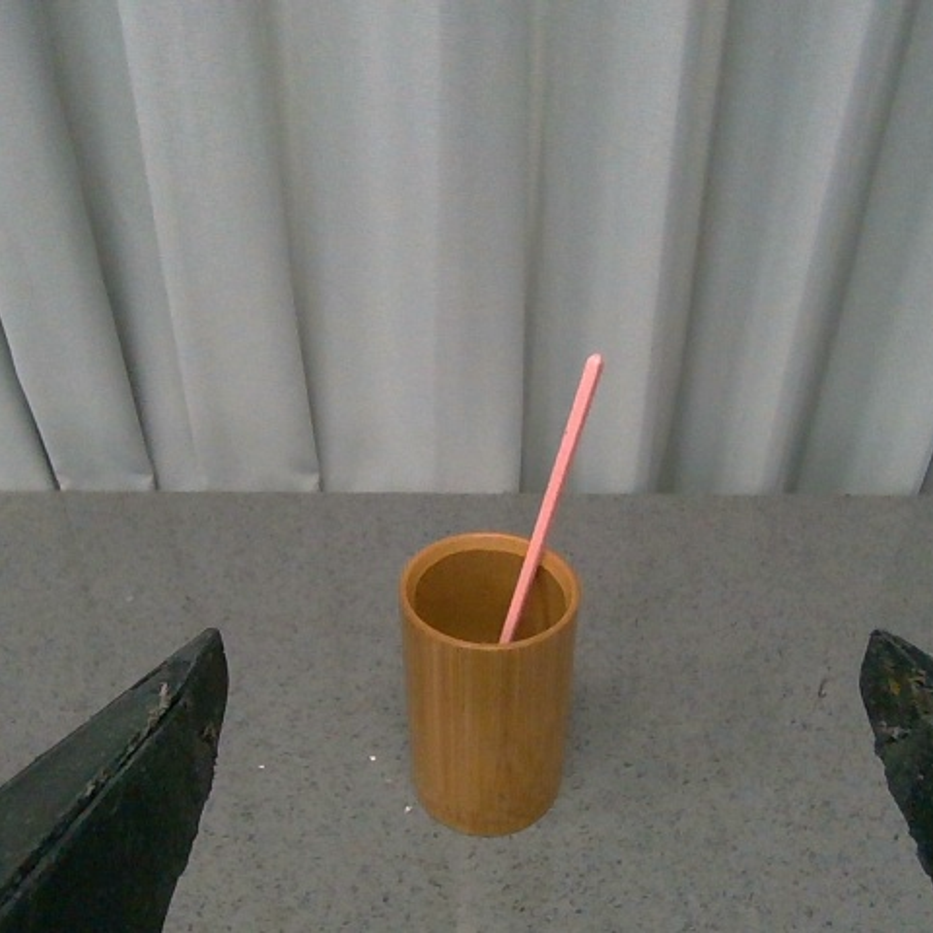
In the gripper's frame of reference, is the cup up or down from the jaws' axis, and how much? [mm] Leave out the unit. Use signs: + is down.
+183
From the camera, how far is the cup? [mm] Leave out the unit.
336
